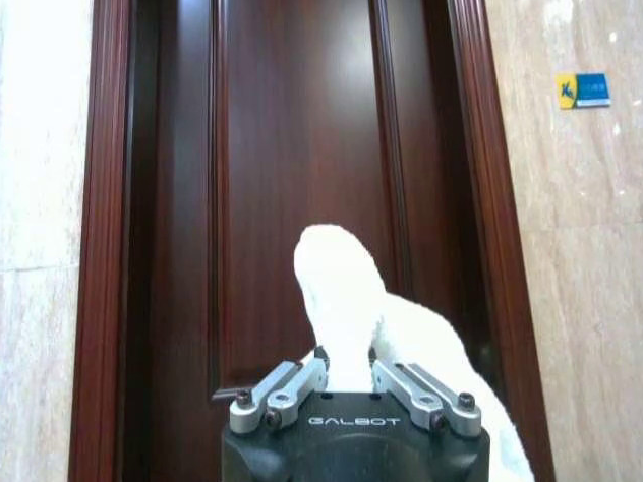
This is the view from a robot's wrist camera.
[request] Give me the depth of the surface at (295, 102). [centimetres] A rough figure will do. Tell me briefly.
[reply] In camera coordinates, the surface at (295, 102) has a depth of 80 centimeters.
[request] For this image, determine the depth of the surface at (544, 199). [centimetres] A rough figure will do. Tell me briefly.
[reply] The z-distance from the camera to the surface at (544, 199) is 70 centimeters.
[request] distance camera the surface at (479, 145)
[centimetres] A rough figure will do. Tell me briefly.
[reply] The depth of the surface at (479, 145) is 69 centimeters.
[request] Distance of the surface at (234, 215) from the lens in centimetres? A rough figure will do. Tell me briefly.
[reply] The z-distance from the camera to the surface at (234, 215) is 75 centimeters.
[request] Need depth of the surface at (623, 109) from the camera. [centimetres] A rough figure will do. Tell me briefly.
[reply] The depth of the surface at (623, 109) is 74 centimeters.
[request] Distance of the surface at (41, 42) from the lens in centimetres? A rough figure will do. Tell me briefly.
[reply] In camera coordinates, the surface at (41, 42) has a depth of 70 centimeters.
